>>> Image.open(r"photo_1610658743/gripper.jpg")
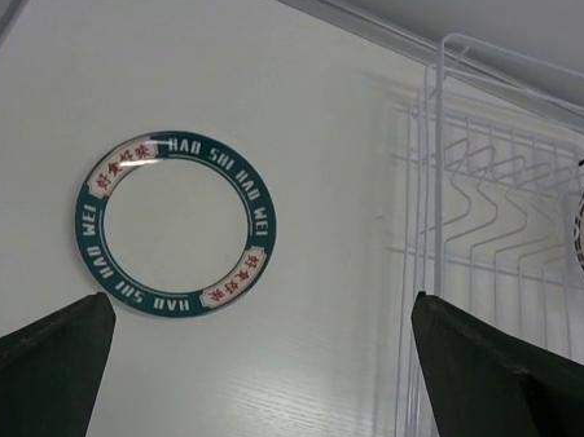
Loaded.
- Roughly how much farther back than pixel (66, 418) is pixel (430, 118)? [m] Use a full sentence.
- From the camera, pixel (430, 118) is more distant than pixel (66, 418) by 0.496 m.
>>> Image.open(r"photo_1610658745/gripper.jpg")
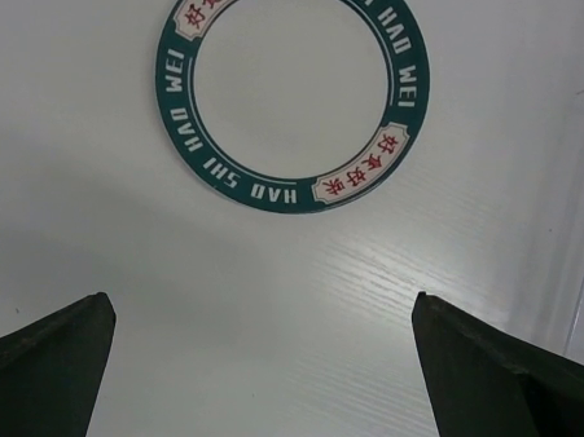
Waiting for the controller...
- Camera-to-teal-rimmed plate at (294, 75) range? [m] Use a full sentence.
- The teal-rimmed plate at (294, 75) has a depth from the camera of 0.353 m.
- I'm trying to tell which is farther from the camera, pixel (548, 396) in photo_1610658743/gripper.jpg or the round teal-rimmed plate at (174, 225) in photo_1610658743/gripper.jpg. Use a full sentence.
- Comparing the round teal-rimmed plate at (174, 225) in photo_1610658743/gripper.jpg and pixel (548, 396) in photo_1610658743/gripper.jpg, the more distant object is the round teal-rimmed plate at (174, 225) in photo_1610658743/gripper.jpg.
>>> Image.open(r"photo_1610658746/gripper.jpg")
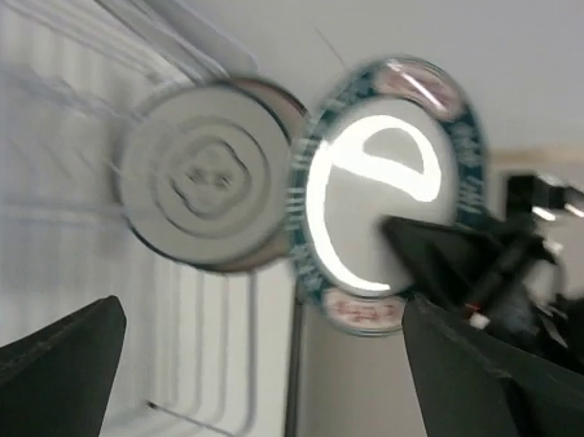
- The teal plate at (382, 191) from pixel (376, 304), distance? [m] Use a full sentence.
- Measured in 3D, the distance from the teal plate at (382, 191) to pixel (376, 304) is 0.076 m.
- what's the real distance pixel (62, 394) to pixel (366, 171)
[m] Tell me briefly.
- Straight-line distance, pixel (62, 394) to pixel (366, 171): 0.267 m.
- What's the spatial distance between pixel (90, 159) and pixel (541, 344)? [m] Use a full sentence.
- Pixel (90, 159) and pixel (541, 344) sit about 0.424 m from each other.
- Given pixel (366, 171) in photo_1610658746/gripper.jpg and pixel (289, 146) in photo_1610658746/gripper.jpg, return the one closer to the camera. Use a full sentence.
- Checking pixel (366, 171) in photo_1610658746/gripper.jpg against pixel (289, 146) in photo_1610658746/gripper.jpg, the one with less depth is pixel (366, 171) in photo_1610658746/gripper.jpg.
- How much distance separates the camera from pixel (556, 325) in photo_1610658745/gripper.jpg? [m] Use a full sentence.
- Looking through the camera, pixel (556, 325) in photo_1610658745/gripper.jpg is about 0.356 m away.
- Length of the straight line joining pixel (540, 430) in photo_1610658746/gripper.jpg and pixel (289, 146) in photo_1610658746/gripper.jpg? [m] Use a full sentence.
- The estimated distance from pixel (289, 146) in photo_1610658746/gripper.jpg to pixel (540, 430) in photo_1610658746/gripper.jpg is 0.438 m.
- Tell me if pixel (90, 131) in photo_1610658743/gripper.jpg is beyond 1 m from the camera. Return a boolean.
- false
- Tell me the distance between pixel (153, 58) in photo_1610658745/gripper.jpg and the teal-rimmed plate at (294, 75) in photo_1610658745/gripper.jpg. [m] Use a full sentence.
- Between pixel (153, 58) in photo_1610658745/gripper.jpg and the teal-rimmed plate at (294, 75) in photo_1610658745/gripper.jpg, the distance is 0.097 m.
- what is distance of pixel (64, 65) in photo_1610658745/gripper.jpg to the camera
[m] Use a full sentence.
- The camera is separated from pixel (64, 65) in photo_1610658745/gripper.jpg by 0.344 m.
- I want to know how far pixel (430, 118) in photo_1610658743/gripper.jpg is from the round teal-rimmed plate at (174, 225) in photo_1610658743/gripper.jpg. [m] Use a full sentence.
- The round teal-rimmed plate at (174, 225) in photo_1610658743/gripper.jpg lies at a distance from pixel (430, 118) in photo_1610658743/gripper.jpg of about 0.333 m.
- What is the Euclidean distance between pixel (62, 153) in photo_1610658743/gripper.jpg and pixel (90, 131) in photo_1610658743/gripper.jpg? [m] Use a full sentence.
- The real-world distance between pixel (62, 153) in photo_1610658743/gripper.jpg and pixel (90, 131) in photo_1610658743/gripper.jpg is approximately 0.035 m.
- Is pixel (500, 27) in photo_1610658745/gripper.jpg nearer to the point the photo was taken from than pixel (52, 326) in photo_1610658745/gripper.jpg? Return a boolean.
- false
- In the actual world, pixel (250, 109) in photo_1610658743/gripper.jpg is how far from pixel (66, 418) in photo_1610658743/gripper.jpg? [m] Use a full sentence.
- From pixel (250, 109) in photo_1610658743/gripper.jpg to pixel (66, 418) in photo_1610658743/gripper.jpg it is 0.458 m.
